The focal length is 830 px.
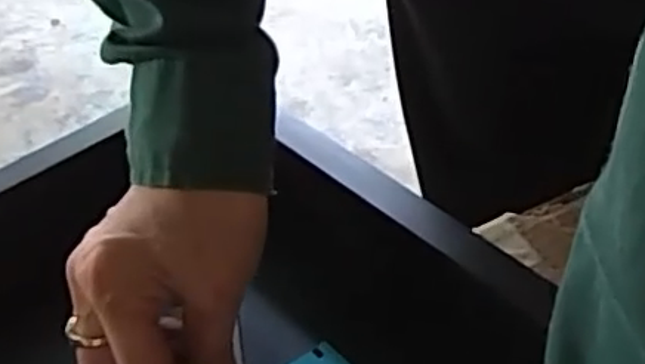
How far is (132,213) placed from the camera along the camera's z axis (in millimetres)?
312

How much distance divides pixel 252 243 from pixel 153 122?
0.06 metres

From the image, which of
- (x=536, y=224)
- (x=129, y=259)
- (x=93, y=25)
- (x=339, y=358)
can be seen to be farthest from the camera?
(x=93, y=25)

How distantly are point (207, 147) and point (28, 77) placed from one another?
1.58 m

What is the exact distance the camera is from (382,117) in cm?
65.4

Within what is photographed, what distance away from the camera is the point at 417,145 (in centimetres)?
64.2

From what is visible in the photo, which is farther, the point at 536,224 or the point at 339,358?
the point at 536,224

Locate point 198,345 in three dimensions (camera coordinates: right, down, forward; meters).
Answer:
(-0.048, 0.065, 0.326)

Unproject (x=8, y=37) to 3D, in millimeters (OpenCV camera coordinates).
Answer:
(-686, -310, 1920)

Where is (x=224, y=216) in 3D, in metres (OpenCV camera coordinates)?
(-0.037, 0.014, 0.317)

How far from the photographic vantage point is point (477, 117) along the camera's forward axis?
556mm

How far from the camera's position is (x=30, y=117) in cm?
168.6

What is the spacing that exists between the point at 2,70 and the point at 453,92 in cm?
147.6

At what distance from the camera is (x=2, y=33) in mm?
1943

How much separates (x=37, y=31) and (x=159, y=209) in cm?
175.5

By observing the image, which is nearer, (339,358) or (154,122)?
(154,122)

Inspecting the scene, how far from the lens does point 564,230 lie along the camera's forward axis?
1.324 ft

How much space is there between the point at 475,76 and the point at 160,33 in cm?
28.2

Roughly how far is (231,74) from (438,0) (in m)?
0.24

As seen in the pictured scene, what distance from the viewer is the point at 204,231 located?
1.018ft

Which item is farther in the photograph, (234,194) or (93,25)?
(93,25)

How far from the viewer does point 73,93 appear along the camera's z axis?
5.664 feet

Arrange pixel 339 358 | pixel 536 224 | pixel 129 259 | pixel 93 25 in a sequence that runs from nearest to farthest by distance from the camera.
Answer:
pixel 129 259
pixel 339 358
pixel 536 224
pixel 93 25
